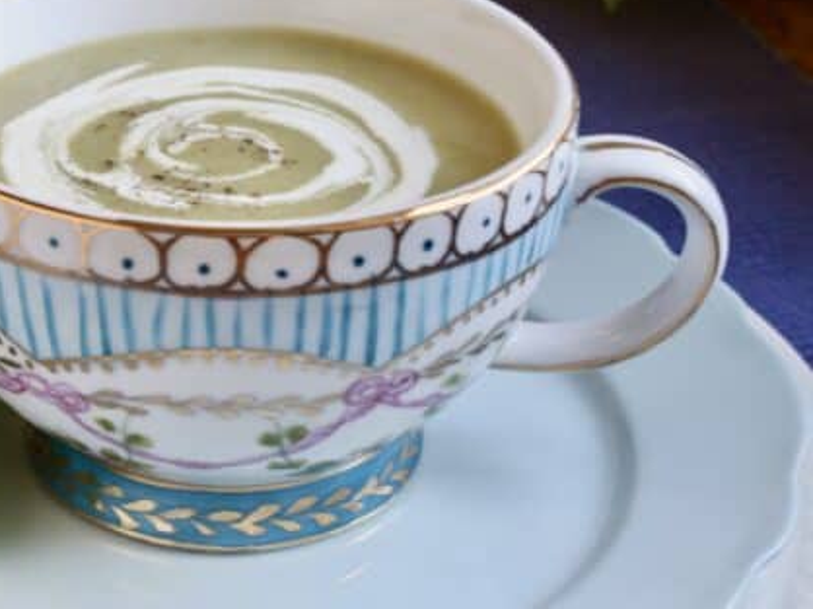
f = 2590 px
- length the cream swirl at (218, 146) please
- About 6.7 cm
- Is the cream swirl at (218, 146) or is the gold rim at (230, 232) the farther one from the camera?
- The cream swirl
